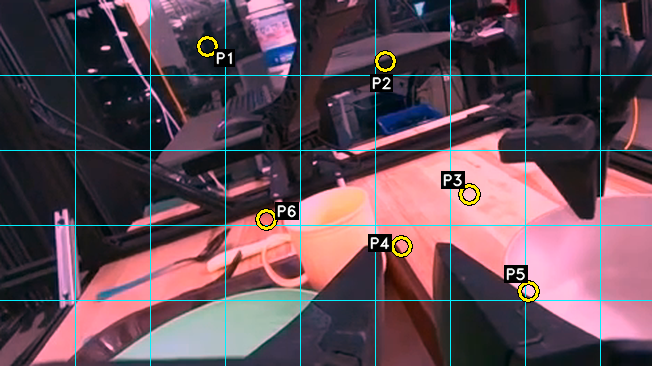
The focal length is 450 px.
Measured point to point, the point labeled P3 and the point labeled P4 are 13.3 cm apart.
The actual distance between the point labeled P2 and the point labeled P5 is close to 85.5 cm.
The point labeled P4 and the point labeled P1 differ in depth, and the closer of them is the point labeled P4.
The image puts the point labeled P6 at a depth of 72.0 cm.
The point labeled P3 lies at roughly 57.6 cm from the camera.
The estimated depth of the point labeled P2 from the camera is 109.6 cm.
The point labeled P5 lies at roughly 33.2 cm from the camera.
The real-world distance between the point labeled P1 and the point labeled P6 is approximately 329.4 cm.
